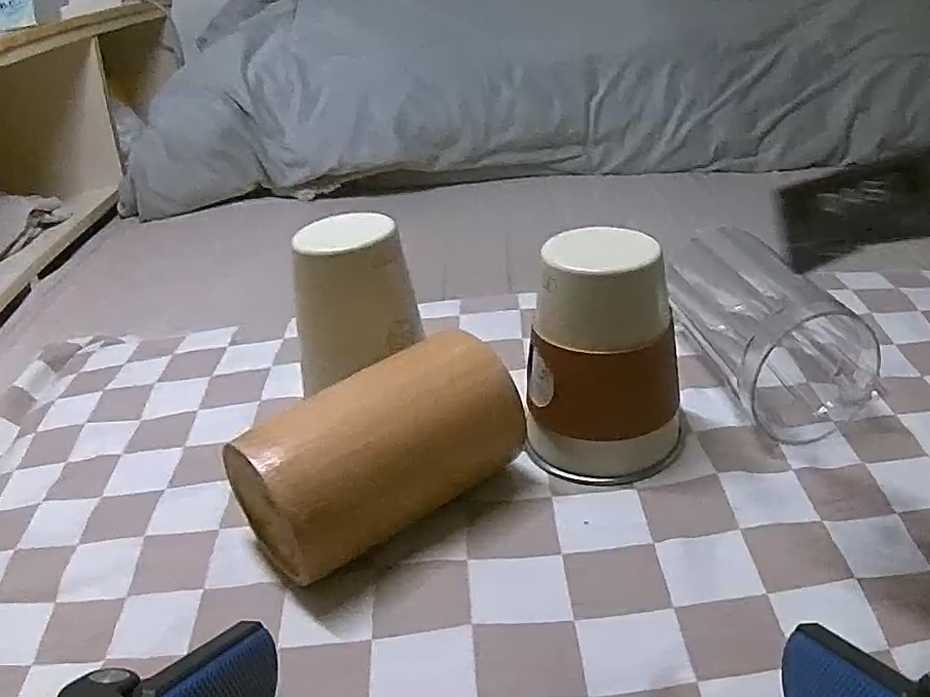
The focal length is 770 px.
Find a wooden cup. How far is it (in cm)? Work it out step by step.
Location: (363, 459)
Edge pixels: (344, 380), (416, 519)
Apparent span = sqrt((416 - 344)**2 + (519 - 380)**2) = 157 px
Physical span ~ 6.6 cm
Distance = focal length * physical span / apparent span = 770 * 6.6 / 157 = 32.4 cm
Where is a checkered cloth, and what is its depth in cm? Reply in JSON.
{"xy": [557, 658], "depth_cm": 27.9}
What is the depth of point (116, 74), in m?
1.145
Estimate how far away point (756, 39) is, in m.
1.012
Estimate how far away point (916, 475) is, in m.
0.349
